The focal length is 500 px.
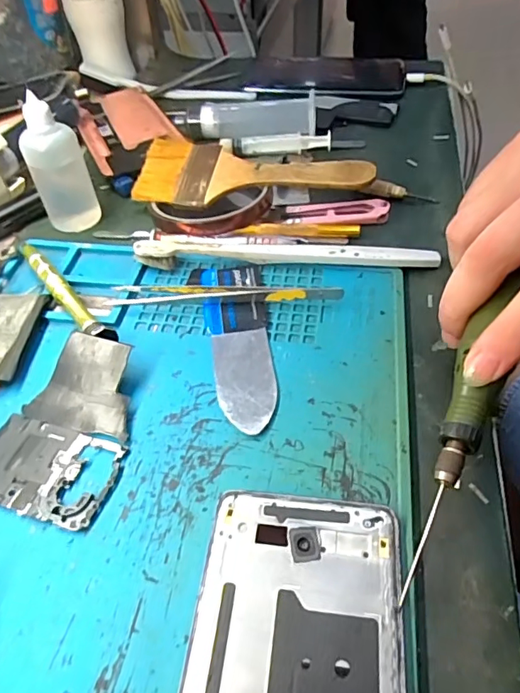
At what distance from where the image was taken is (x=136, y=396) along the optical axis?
0.813ft

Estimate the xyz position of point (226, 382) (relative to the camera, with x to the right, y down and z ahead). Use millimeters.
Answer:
(-17, 18, 253)

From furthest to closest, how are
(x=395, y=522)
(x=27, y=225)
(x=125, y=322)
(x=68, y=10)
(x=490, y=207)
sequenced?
(x=68, y=10), (x=27, y=225), (x=125, y=322), (x=490, y=207), (x=395, y=522)

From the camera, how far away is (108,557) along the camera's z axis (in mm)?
196

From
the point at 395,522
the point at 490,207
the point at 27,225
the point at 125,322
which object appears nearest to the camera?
the point at 395,522

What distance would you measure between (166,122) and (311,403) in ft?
0.976

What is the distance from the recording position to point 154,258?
0.308 m

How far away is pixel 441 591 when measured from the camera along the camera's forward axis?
0.600ft

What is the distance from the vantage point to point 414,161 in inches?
15.21

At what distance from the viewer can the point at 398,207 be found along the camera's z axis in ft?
1.155

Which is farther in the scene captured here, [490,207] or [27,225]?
[27,225]

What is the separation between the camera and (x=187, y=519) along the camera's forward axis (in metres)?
0.206

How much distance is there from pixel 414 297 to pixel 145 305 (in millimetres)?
155

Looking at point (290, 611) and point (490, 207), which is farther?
point (490, 207)

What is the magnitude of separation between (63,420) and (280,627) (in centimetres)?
13.8

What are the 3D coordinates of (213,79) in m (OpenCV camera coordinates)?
(-0.045, -0.259, 0.500)

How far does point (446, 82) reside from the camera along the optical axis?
474 mm

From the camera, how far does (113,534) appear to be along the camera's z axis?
20.3cm

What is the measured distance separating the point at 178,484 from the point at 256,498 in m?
0.036

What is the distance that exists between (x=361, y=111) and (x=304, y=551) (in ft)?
1.266

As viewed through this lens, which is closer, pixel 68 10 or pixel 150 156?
pixel 150 156

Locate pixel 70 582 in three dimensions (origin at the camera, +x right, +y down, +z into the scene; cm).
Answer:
(-7.4, 9.2, 19.0)

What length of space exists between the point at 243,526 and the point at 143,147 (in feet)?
1.038
